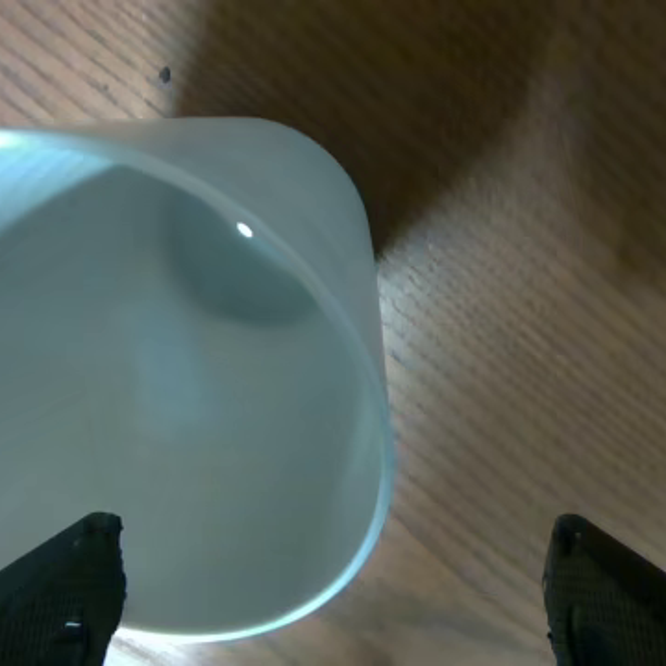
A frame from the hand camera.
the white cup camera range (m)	0.129
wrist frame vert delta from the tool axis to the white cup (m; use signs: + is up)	0.018
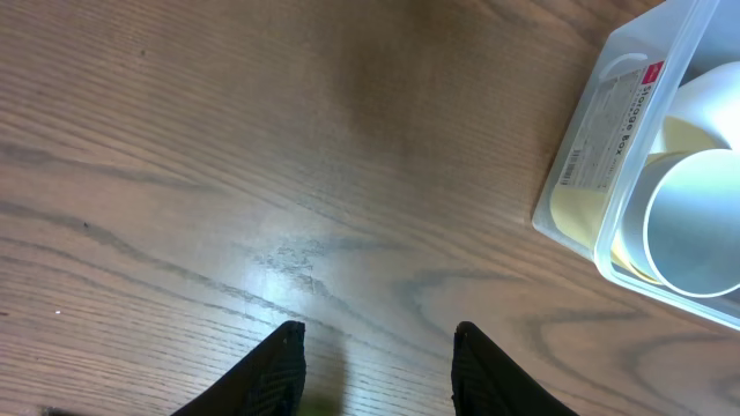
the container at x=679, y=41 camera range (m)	0.192
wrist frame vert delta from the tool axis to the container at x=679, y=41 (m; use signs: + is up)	0.067
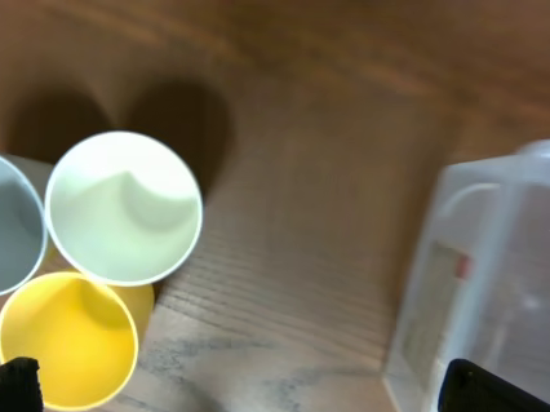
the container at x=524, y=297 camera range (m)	0.287
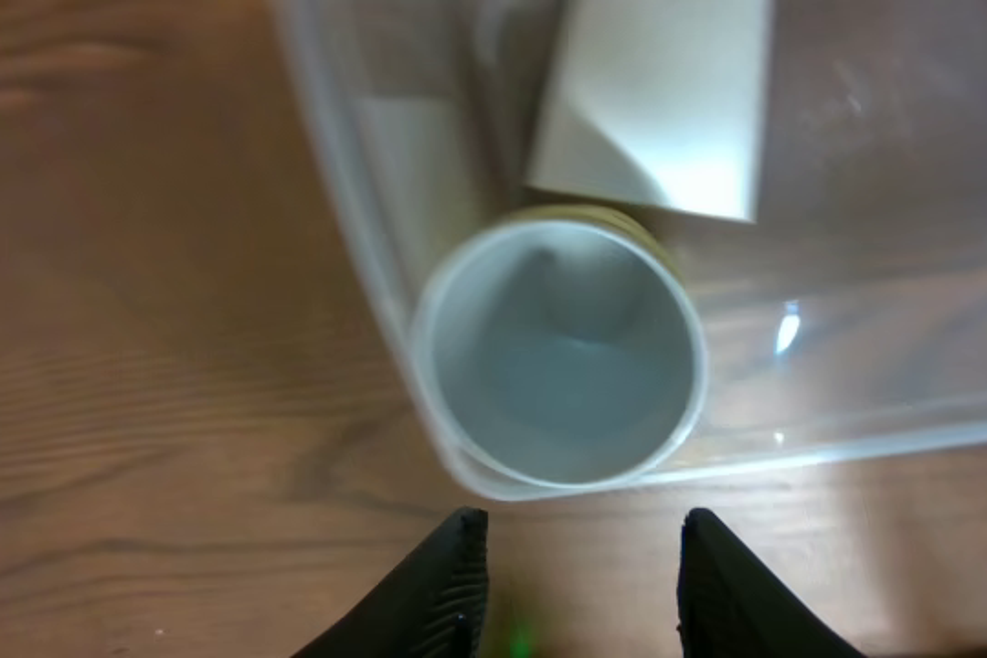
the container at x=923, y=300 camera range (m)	0.249
